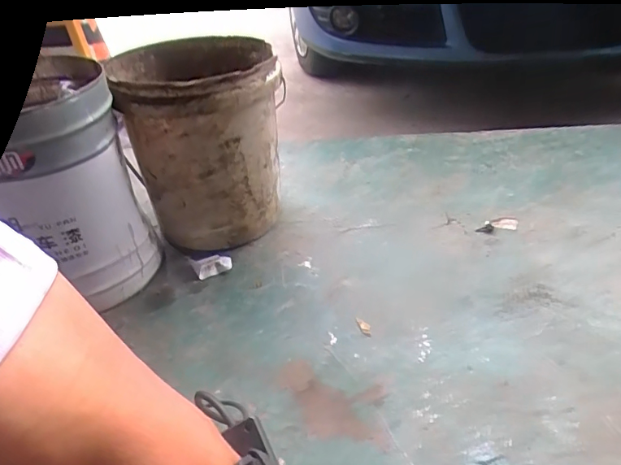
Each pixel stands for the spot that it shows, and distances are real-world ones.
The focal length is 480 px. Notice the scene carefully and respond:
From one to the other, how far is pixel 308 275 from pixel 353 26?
82.6cm

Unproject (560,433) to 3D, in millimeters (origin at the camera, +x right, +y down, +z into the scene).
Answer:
(290, 233, 555)

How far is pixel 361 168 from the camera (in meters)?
1.094

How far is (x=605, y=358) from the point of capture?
63.7 cm

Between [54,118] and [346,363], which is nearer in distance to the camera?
[54,118]

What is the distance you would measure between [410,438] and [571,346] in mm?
271

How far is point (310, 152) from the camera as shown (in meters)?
1.160

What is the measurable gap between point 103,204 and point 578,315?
0.721m

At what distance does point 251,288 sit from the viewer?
0.804 meters

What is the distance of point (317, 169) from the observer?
1104 millimetres

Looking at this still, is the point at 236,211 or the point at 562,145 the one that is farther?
the point at 562,145

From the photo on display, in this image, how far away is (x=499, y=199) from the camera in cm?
96.8

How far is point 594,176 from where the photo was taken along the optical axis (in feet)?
3.300

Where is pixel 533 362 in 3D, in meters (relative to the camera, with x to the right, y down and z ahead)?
(0.296, 0.172, 0.635)

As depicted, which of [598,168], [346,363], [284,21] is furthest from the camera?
[284,21]

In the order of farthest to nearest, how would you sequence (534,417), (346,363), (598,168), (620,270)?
(598,168)
(620,270)
(346,363)
(534,417)

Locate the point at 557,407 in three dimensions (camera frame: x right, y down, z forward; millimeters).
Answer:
(300, 213, 582)

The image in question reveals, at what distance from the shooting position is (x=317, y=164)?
1.124 m

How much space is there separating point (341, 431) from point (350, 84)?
1.162 meters

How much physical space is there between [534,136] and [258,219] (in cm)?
64.7

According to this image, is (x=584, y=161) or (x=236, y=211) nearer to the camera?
(x=236, y=211)

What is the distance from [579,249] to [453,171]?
0.321m

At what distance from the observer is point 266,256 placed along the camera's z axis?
0.869m
